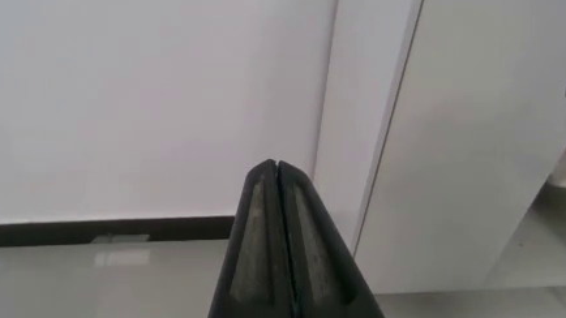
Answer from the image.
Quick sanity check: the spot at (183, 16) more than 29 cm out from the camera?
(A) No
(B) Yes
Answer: (B) Yes
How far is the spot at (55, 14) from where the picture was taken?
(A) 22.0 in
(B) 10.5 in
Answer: (A) 22.0 in
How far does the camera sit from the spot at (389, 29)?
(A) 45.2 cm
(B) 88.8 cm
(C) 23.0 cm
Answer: (A) 45.2 cm
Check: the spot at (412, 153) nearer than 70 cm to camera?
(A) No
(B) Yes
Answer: (B) Yes
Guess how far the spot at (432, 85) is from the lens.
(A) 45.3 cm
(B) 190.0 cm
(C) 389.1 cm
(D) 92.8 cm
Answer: (A) 45.3 cm
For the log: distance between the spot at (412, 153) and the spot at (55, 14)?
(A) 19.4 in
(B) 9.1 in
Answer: (A) 19.4 in
